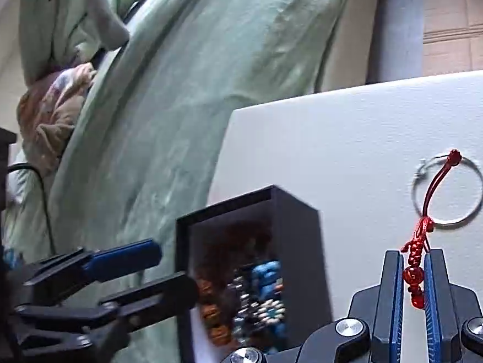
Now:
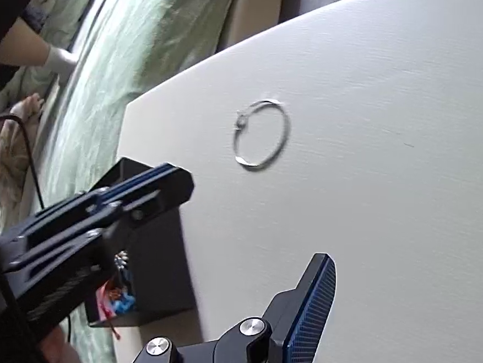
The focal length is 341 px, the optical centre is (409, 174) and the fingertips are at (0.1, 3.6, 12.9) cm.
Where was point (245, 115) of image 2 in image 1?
[428, 165]
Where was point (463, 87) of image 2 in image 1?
out of view
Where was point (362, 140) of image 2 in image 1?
out of view
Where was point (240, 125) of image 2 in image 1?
[420, 174]
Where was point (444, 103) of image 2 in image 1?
out of view
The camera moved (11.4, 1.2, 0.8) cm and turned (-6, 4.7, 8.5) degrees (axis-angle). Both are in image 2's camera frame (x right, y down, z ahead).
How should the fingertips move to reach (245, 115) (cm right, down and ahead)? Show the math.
Match in image 1: (428, 165)
Lens distortion: too large to triangulate
Depth ≈ 23.4 cm
Right of the camera ≈ -12.4 cm
Down from the camera ≈ -4.5 cm
From the fingertips = (right, down, depth) − fingertips = (-12.4, -4.5, 23.4) − (0.1, 3.6, 12.9) = (-12.5, -8.1, 10.5) cm
If I closed now, would that point be between the fingertips? no
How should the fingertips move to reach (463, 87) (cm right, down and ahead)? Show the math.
Match in image 1: out of view, so can't triangulate
Depth ≈ 19.0 cm
Right of the camera ≈ 3.1 cm
Down from the camera ≈ -5.0 cm
From the fingertips = (right, down, depth) − fingertips = (3.1, -5.0, 19.0) − (0.1, 3.6, 12.9) = (3.0, -8.6, 6.1) cm
If I closed now, would that point be between the fingertips? no
